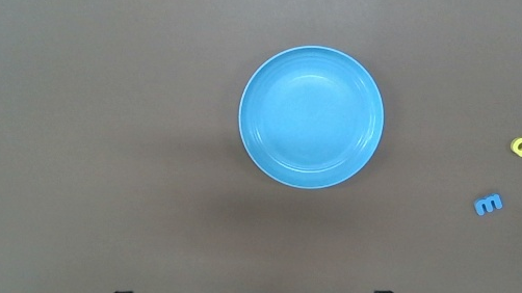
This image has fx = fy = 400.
What does the blue plate located at (311, 112) measure across?

195 mm

What depth does the camera see the blue plate located at (311, 112) at?

567 mm

